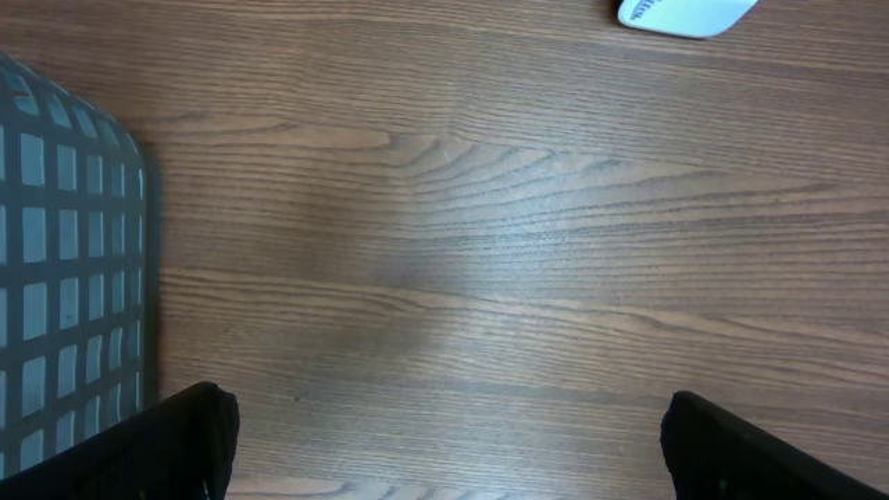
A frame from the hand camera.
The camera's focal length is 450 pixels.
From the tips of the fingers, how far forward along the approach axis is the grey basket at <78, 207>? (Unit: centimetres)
15.3 centimetres
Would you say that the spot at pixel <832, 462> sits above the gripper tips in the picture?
no
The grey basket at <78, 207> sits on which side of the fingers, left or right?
left
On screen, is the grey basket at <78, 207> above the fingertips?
yes
